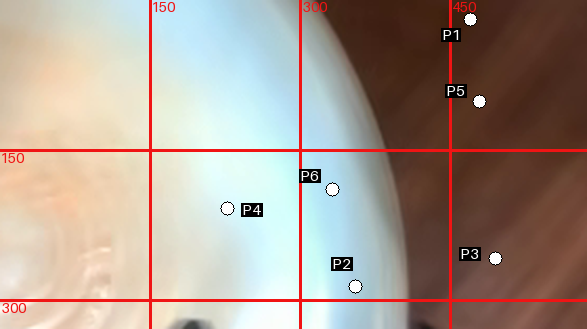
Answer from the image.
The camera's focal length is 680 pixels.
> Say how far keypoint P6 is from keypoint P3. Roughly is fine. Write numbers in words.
Four centimetres.
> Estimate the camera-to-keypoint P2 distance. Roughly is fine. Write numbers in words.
Fourteen centimetres.
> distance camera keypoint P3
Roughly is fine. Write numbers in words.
Fourteen centimetres.
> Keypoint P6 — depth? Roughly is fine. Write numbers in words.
Fourteen centimetres.
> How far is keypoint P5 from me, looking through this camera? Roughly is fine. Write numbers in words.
Thirteen centimetres.
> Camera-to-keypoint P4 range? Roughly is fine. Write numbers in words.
Fourteen centimetres.
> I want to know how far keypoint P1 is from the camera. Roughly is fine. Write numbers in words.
Thirteen centimetres.
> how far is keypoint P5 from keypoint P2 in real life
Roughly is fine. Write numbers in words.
Four centimetres.
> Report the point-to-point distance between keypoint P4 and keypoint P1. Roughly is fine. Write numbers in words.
Six centimetres.
